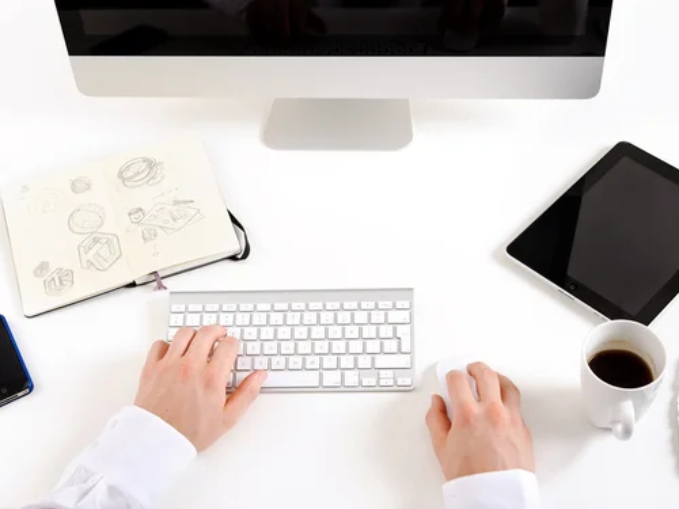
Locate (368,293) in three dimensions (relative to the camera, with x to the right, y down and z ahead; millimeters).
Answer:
(32, 44, 861)

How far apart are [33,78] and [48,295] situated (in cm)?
38

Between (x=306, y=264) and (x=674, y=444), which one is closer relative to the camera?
(x=674, y=444)

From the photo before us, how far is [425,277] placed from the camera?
88cm

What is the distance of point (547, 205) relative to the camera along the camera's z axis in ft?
3.04

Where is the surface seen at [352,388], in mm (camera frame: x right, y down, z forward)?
(13, 140, 807)

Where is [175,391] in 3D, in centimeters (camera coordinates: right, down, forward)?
(-16, 14, 78)

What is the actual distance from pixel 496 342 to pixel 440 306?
2.9 inches

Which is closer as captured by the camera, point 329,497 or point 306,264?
point 329,497

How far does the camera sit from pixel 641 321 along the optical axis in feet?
2.68

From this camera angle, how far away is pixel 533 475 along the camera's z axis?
2.34 ft

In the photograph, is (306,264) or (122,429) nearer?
(122,429)

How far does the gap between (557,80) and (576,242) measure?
0.19 m

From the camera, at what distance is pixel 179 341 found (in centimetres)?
82

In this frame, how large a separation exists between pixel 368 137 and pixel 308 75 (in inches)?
5.3

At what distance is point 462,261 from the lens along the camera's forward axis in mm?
893

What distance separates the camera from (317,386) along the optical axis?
809mm

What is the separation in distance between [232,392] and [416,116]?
457 mm

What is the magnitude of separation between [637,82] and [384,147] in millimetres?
351

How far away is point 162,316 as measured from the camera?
0.88m

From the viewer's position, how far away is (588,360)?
0.74m
